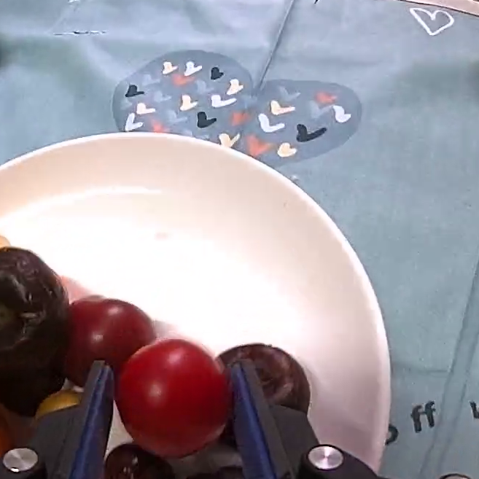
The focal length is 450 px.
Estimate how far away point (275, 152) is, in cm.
25.1
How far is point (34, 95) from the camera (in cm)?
32.7
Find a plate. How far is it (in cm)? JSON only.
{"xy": [180, 227], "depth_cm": 21.9}
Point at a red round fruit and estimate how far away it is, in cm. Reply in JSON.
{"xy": [107, 329], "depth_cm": 15.9}
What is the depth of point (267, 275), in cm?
19.3
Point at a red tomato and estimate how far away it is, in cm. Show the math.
Position in the image: (172, 388)
Endpoints: (122, 422), (224, 371)
Span in the image = √((224 − 122)² + (422 − 371)²) = 114 px
Real span ≈ 2.9 cm
Distance = focal length × real span ÷ span in the image = 450 × 2.9 ÷ 114 = 11.4 cm
